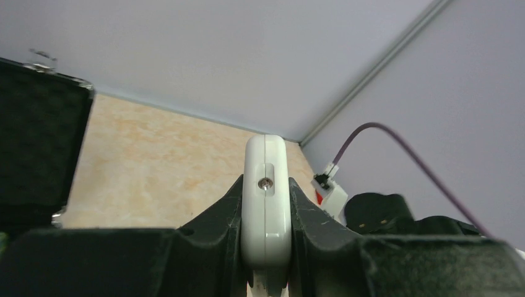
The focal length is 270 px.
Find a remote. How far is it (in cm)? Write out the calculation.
Position in the image: (266, 198)
Edges: (241, 215), (290, 215)
Size in the image = 290 − 241 = 49 px
True size ≈ 1.7 cm
Distance from the camera = focal length × true size / size in the image = 270 × 1.7 / 49 = 9.4 cm
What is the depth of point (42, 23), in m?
0.532
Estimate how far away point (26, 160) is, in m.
0.351
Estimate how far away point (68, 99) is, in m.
0.343
